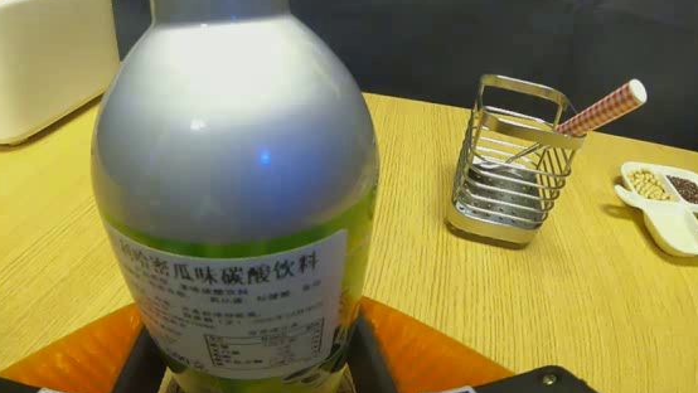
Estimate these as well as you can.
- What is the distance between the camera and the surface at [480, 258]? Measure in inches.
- 9.6 in.
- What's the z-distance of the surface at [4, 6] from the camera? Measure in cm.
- 23.9 cm.
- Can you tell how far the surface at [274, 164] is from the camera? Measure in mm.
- 67 mm.
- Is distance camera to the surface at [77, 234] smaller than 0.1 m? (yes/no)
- No.
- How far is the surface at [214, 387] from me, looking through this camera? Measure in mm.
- 103 mm.
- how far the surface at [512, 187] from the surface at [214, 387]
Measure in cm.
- 22.5 cm.
